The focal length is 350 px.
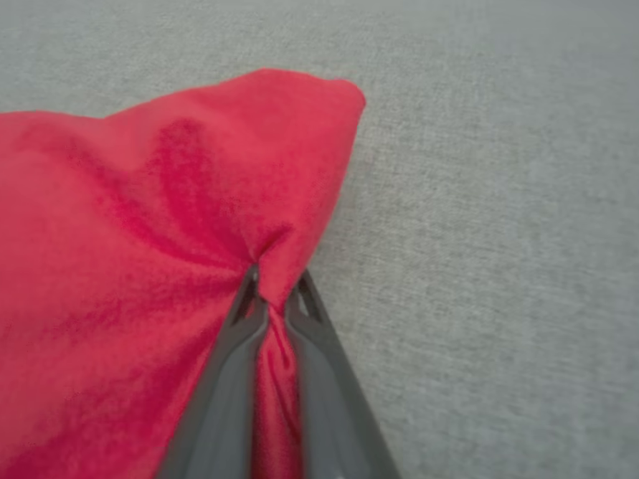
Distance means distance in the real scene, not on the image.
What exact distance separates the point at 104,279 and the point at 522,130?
0.545ft

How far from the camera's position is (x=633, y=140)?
15.6 cm

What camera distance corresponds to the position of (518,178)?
0.140 meters

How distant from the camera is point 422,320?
4.24 inches

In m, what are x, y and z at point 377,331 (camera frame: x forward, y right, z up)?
(0.105, 0.017, -0.027)

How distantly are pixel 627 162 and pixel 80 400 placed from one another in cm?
20.2

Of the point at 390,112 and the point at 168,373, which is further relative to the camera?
the point at 390,112

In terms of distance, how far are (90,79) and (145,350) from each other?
15.9 centimetres

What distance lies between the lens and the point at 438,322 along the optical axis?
10.8cm

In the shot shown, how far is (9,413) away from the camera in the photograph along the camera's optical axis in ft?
0.260

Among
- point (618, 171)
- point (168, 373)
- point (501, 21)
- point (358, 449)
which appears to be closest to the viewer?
point (358, 449)

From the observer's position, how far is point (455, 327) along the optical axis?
10.7 centimetres

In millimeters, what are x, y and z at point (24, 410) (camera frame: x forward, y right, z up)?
(80, -76, -45)

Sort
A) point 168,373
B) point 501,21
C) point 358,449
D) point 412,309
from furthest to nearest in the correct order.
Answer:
point 501,21 → point 412,309 → point 168,373 → point 358,449

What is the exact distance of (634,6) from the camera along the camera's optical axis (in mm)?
241

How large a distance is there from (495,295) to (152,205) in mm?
110

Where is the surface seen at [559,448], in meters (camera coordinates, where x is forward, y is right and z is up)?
(0.092, 0.058, -0.051)

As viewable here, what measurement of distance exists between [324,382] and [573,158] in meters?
0.137

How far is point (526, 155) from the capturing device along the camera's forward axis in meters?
0.147

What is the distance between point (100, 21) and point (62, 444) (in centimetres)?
25.0

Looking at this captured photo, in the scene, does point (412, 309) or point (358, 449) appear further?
point (412, 309)

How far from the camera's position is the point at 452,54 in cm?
19.1

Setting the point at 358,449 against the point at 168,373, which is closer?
the point at 358,449
